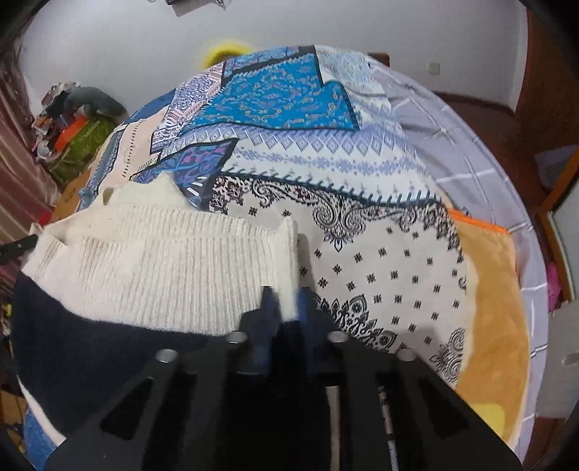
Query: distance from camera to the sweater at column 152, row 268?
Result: 13.3 centimetres
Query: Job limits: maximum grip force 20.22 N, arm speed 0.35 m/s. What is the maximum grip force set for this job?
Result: 20.22 N
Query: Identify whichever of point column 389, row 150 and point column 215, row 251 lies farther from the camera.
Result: point column 389, row 150
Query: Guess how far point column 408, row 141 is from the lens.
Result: 23.6 centimetres
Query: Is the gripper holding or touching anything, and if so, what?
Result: The gripper appears to be over the cream and black garment, but it's not clear whether it is touching it.
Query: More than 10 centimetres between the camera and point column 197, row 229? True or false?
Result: true
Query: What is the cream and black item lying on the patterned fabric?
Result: A piece of clothing
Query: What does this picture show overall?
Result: A cream and black garment is spread out on a surface covered with patterned fabric, with dark gripper parts blurred in the foreground.
